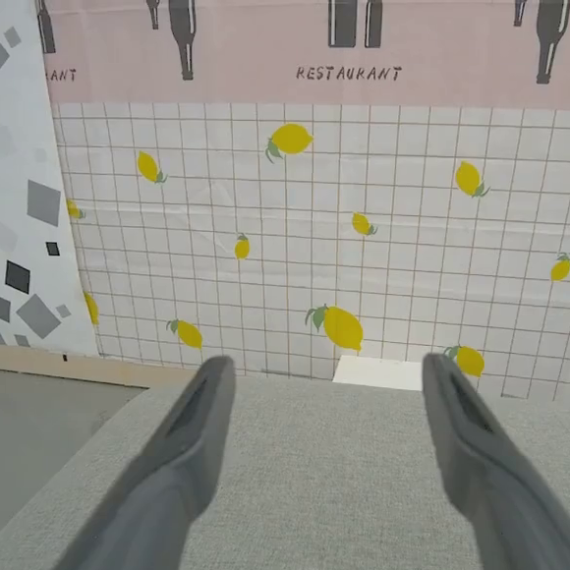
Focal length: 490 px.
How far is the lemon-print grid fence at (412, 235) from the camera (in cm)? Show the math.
Real size ≈ 46.3 cm
Endpoints: (408, 359), (418, 107)
Size in the image = sqrt((418 - 408)^2 + (359 - 107)^2) = 252 px
Distance = focal length * real size / size in the image = 490 * 46.3 / 252 = 90.0 cm
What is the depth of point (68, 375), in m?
1.202
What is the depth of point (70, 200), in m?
0.992
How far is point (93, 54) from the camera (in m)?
0.864
